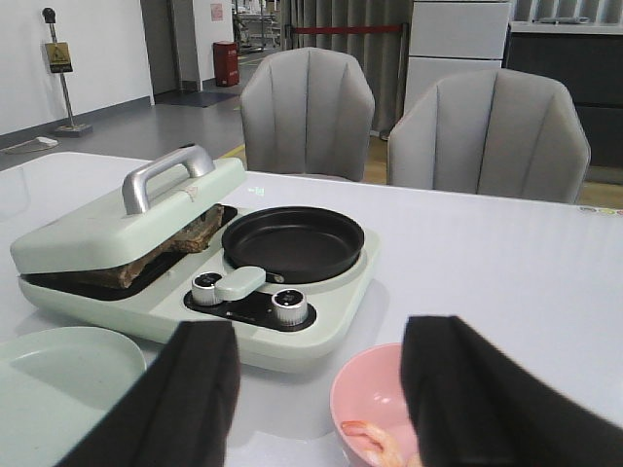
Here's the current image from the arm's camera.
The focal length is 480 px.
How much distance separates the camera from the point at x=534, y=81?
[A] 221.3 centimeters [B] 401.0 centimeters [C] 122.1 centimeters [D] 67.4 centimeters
C
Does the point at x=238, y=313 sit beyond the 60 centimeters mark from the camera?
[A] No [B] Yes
A
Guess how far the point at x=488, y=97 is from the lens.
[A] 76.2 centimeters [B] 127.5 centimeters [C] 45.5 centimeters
B
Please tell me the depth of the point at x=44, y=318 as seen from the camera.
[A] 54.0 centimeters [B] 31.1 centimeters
A
